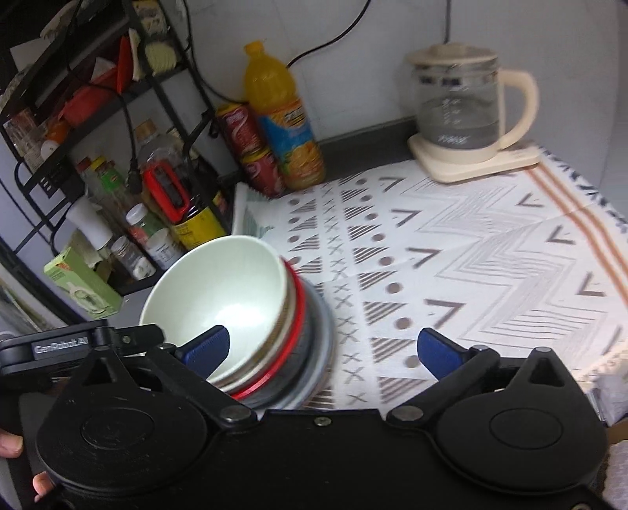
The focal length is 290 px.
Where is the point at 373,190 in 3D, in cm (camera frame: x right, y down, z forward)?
(8.4, -11.3, 46.6)

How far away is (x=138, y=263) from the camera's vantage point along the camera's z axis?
47.3 cm

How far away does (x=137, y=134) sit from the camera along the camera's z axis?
33.0 centimetres

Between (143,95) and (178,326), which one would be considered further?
(143,95)

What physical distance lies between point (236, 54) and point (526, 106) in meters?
0.491

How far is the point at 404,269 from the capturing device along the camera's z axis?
347 mm

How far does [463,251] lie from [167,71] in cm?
49.7

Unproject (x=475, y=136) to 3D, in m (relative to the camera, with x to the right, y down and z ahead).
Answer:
(0.229, -0.185, 0.368)

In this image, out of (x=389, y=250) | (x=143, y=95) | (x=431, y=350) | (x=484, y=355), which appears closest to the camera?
(x=484, y=355)

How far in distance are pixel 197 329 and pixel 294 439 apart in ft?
0.890

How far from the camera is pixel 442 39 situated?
0.406 m

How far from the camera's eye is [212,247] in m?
0.278

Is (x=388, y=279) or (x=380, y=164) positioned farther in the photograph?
(x=380, y=164)

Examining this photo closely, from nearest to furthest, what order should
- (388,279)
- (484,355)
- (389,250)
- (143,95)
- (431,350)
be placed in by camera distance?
(484,355) < (431,350) < (388,279) < (389,250) < (143,95)

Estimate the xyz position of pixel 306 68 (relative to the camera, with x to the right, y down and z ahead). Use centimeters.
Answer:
(-2.8, -34.4, 44.5)

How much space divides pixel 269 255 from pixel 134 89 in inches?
11.62

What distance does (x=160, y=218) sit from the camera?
45.6 cm

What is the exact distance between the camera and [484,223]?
355 mm

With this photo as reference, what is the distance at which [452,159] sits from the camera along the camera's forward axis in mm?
410

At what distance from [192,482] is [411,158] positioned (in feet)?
1.781

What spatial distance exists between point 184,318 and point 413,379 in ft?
0.789

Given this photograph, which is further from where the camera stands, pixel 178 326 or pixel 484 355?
pixel 178 326

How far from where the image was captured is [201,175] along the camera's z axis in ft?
1.368
